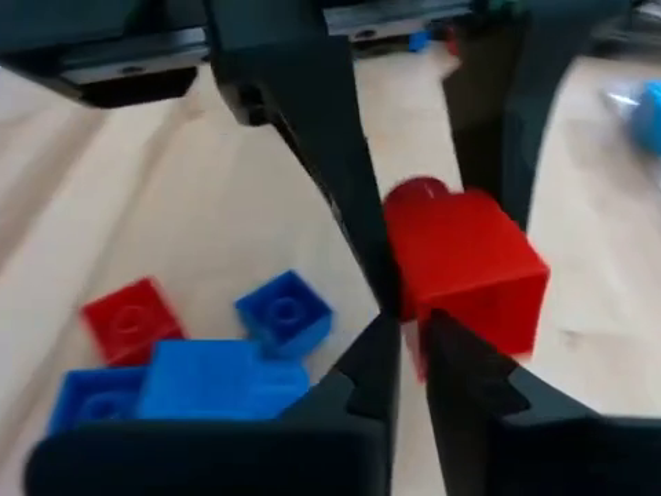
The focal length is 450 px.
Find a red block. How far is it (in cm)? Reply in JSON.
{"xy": [131, 318], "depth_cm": 18.9}
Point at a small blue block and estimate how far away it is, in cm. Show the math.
Location: (214, 380)
Edge pixels: (146, 380), (307, 380)
Apparent size = 307 - 146 = 161 px
Actual size ≈ 5.8 cm
Distance from the camera = focal length · actual size / apparent size = 450 · 5.8 / 161 = 16.2 cm
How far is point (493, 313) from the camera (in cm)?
10.6
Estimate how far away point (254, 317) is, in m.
0.192
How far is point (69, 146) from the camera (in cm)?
28.2
